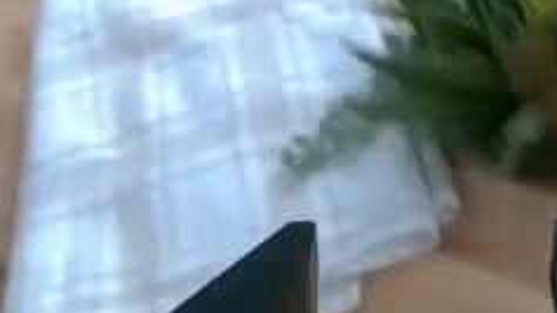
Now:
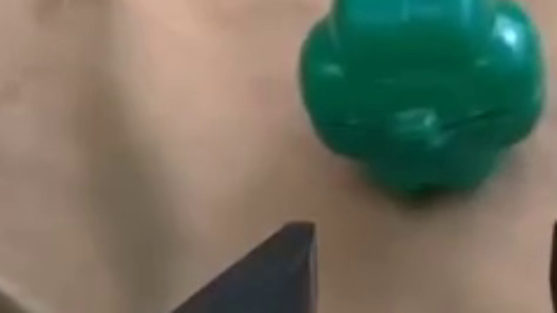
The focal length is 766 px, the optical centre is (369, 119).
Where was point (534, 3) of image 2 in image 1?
out of view
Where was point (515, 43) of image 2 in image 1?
out of view
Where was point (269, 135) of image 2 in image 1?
out of view
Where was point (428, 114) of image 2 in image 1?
out of view
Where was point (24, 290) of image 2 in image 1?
out of view
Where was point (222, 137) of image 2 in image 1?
out of view
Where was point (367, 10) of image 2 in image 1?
out of view
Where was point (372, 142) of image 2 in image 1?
out of view
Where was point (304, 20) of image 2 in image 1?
out of view
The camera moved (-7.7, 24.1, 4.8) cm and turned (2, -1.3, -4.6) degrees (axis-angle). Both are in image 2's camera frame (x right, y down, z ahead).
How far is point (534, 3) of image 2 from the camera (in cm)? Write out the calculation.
Same point in image 1: out of view, so can't triangulate
Estimated depth ~ 19.3 cm
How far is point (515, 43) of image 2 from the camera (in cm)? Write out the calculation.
Same point in image 1: out of view, so can't triangulate
Estimated depth ~ 14.0 cm
